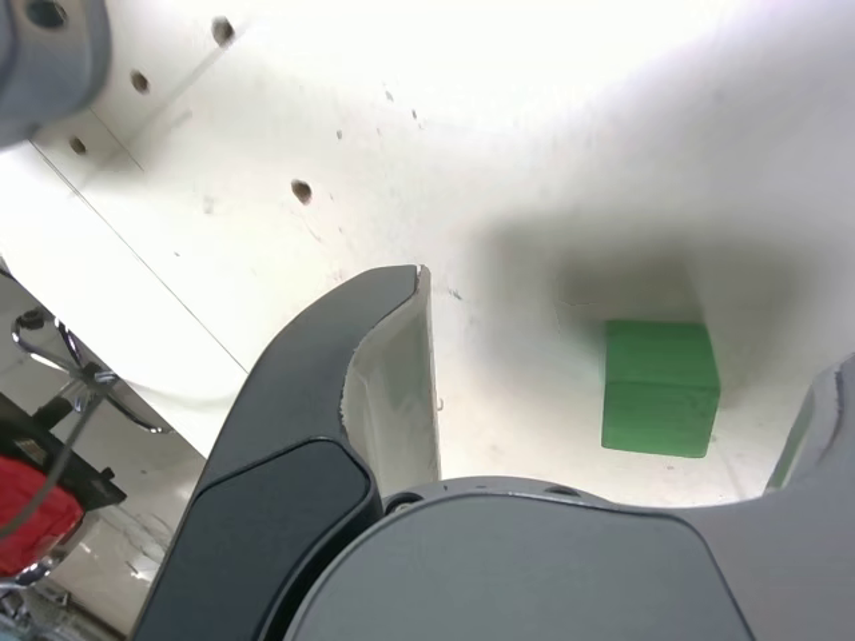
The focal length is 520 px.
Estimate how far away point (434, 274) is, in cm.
24.0
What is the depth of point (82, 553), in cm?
286.5
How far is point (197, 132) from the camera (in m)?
0.231
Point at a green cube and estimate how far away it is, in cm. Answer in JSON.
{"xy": [663, 387], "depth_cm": 19.1}
